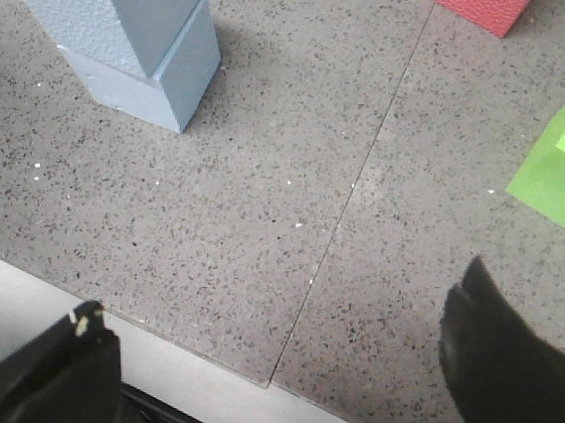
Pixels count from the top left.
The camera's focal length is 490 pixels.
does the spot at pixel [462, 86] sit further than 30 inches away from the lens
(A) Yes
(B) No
B
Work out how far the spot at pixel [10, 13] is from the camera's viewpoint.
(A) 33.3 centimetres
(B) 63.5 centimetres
A
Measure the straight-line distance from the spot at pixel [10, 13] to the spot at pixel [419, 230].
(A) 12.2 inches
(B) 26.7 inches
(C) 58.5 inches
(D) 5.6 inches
A
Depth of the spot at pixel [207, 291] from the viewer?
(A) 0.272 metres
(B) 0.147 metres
A
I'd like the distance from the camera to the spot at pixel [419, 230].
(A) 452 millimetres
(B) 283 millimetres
B
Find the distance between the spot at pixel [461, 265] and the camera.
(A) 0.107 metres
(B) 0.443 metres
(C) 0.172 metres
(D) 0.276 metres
D
